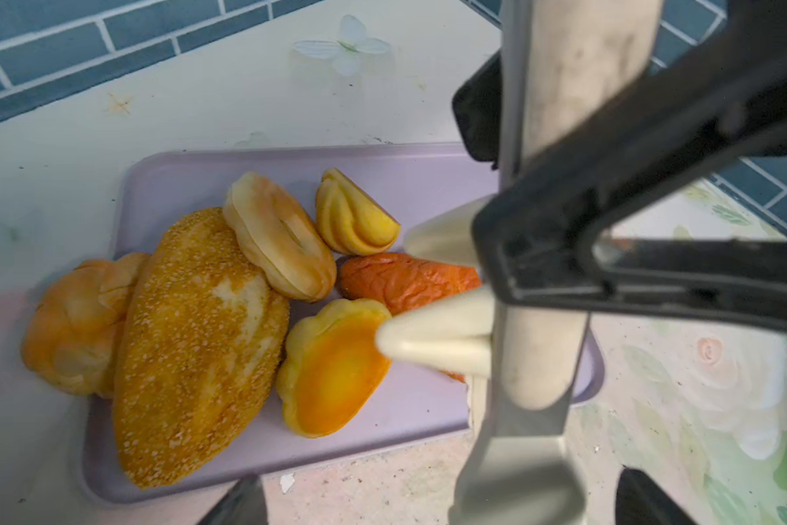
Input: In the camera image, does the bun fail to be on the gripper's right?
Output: yes
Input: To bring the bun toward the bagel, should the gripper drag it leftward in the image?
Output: no
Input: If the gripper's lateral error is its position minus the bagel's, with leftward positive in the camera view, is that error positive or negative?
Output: negative
